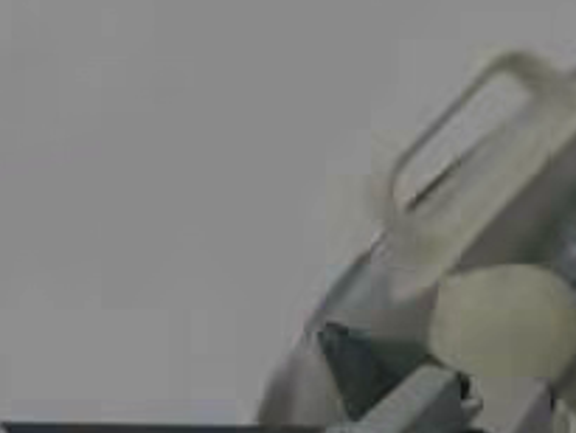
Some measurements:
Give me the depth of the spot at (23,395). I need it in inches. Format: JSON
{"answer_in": 24.4}
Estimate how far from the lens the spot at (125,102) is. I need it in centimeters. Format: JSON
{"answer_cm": 64.2}
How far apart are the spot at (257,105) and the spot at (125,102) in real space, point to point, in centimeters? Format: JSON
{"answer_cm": 9.4}
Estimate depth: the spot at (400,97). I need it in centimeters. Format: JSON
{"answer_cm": 68.9}
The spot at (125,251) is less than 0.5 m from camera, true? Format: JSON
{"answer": false}
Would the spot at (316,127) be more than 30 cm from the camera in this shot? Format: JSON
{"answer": true}
